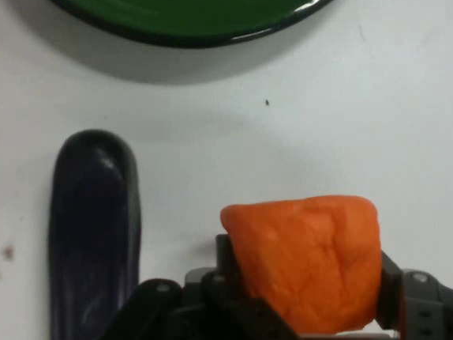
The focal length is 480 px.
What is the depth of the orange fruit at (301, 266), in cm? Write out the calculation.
Actual span ≈ 4.3 cm
Endpoints: (241, 273), (380, 259)
Span in pixels = sqrt((380 - 241)^2 + (273 - 259)^2) = 140 px
Distance = focal length * actual span / span in pixels = 480 * 4.3 / 140 = 14.7 cm
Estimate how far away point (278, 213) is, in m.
0.149
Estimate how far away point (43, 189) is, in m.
0.250
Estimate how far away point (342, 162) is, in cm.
25.7
